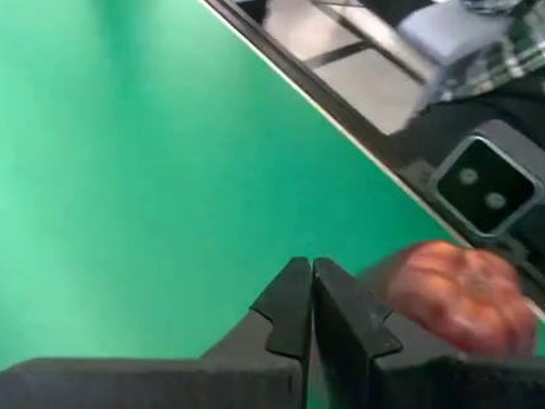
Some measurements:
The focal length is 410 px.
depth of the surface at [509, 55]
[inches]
25.1
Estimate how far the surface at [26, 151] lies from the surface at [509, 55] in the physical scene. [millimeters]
697
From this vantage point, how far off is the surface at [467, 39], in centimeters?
59.2
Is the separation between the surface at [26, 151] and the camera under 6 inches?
No
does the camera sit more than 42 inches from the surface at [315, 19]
Yes
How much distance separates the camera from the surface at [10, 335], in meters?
0.148
